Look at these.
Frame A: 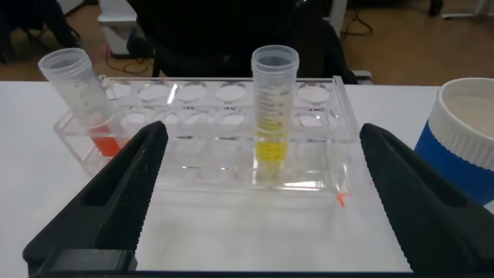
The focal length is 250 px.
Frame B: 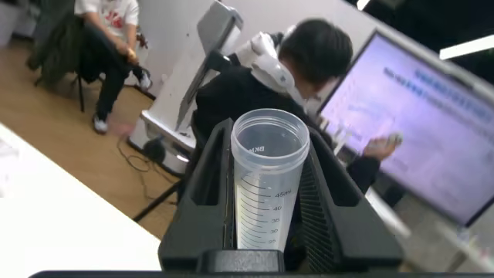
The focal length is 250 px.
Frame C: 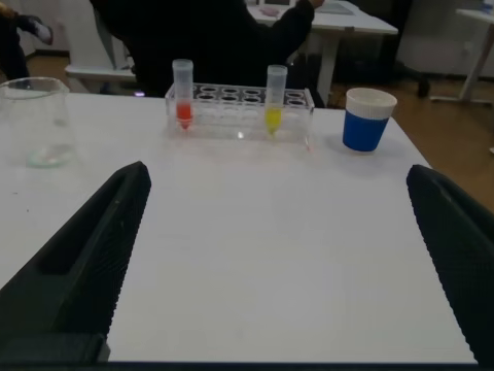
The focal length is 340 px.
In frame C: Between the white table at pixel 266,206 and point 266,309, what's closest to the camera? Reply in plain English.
In the comparison between the white table at pixel 266,206 and point 266,309, the closer to the camera is point 266,309.
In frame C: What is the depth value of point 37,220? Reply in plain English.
Along the camera's viewing axis, point 37,220 is 39.4 centimetres out.
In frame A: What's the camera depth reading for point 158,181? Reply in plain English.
In camera coordinates, point 158,181 has a depth of 24.7 centimetres.
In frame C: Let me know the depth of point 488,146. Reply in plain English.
The range from the camera to point 488,146 is 217.7 centimetres.
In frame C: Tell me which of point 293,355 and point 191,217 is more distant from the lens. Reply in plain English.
Given point 293,355 and point 191,217, the farther one from the lens is point 191,217.
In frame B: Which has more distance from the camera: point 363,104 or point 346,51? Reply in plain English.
As for point 346,51 and point 363,104, the farther away is point 363,104.
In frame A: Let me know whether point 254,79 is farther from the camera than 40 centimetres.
No
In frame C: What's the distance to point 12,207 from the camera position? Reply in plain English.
Point 12,207 sits 40.9 centimetres from the camera.
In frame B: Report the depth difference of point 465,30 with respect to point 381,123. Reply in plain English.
The depth of point 465,30 exceeds that of point 381,123 by 90.0 centimetres.
